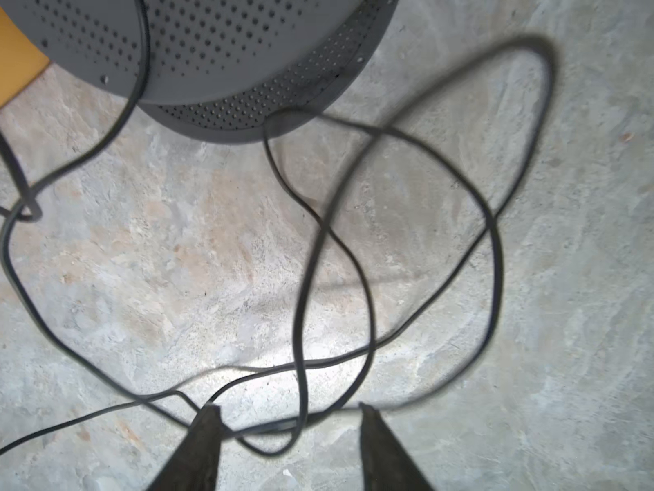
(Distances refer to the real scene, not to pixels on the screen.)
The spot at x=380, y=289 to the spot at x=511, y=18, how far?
It's about 5.9 inches.

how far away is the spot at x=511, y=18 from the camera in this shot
Maybe 6.6 inches.

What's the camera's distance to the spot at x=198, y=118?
It's roughly 6.7 inches from the lens.

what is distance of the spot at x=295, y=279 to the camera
I'd say 7.1 inches.

